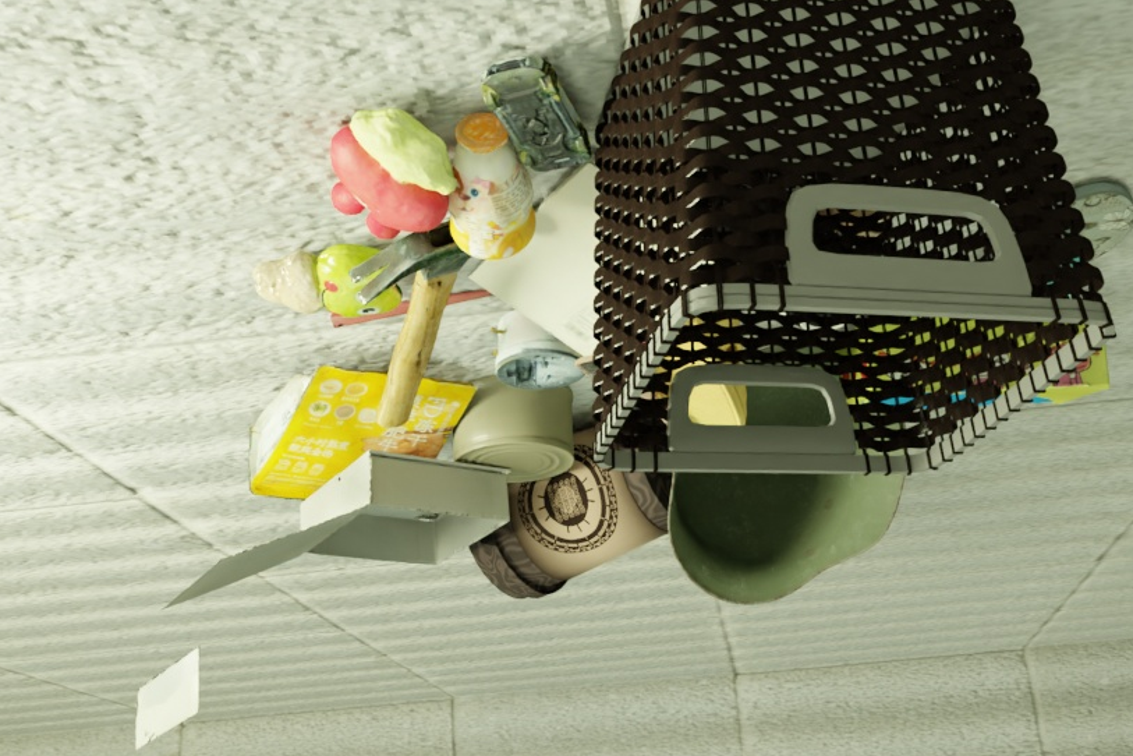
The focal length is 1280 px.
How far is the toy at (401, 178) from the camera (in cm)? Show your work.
Opposite edges: (333, 169), (453, 170)
True size ≈ 8.2 cm
Size in pixels = √((453 − 333)² + (170 − 169)²) = 120 px
Depth = focal length × true size ÷ size in pixels = 1280 × 8.2 ÷ 120 = 87.5 cm
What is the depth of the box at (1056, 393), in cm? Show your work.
Opposite edges: (951, 324), (1105, 348)
True size ≈ 14.2 cm
Size in pixels = √((1105 − 951)² + (348 − 324)²) = 156 px
Depth = focal length × true size ÷ size in pixels = 1280 × 14.2 ÷ 156 = 116.5 cm
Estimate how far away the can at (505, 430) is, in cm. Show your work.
Opposite edges: (453, 435), (573, 434)
True size ≈ 12.4 cm
Size in pixels = √((573 − 453)² + (435 − 434)²) = 120 px
Depth = focal length × true size ÷ size in pixels = 1280 × 12.4 ÷ 120 = 132.3 cm
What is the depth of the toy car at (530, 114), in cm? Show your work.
Opposite edges: (506, 61), (566, 170)
True size ≈ 8.2 cm
Size in pixels = √((566 − 506)² + (170 − 61)²) = 124 px
Depth = focal length × true size ÷ size in pixels = 1280 × 8.2 ÷ 124 = 84.6 cm
